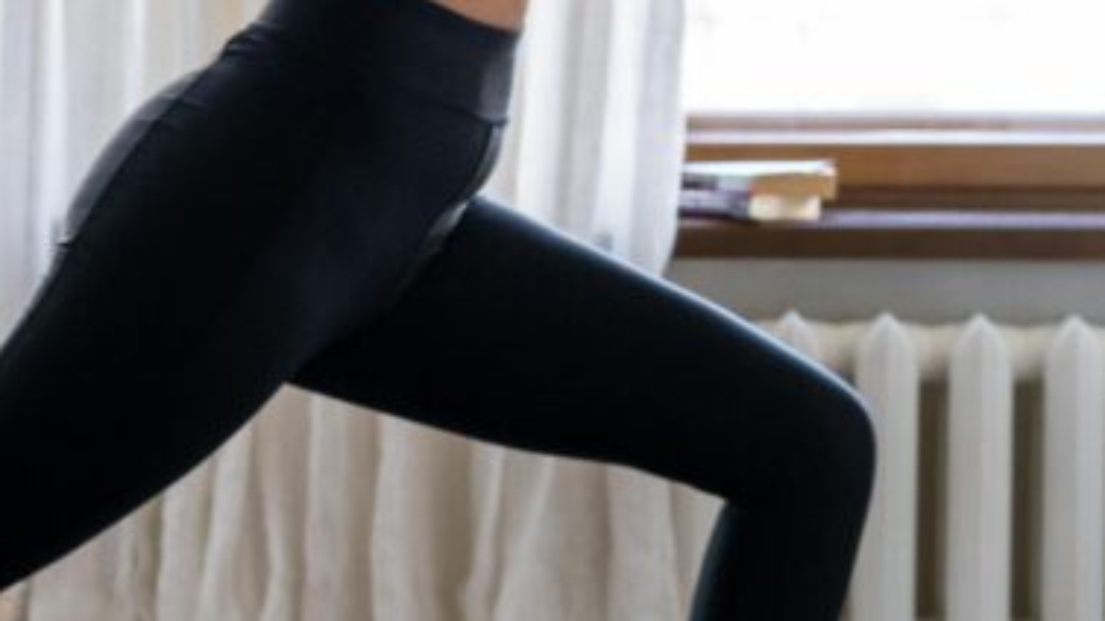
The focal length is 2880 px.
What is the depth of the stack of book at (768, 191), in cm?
332.2
